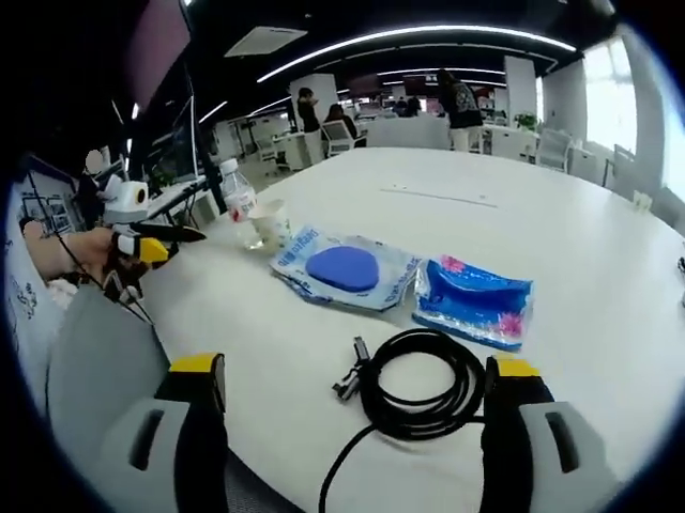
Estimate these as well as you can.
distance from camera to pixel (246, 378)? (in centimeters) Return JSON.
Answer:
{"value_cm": 19.5}
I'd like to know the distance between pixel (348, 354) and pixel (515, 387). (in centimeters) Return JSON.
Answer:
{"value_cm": 17.1}
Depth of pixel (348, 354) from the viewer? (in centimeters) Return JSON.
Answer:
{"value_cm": 21.1}
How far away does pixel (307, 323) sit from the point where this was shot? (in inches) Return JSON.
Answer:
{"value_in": 9.8}
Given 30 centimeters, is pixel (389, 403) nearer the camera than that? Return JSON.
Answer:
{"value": true}
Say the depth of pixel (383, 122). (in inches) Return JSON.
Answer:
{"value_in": 42.2}
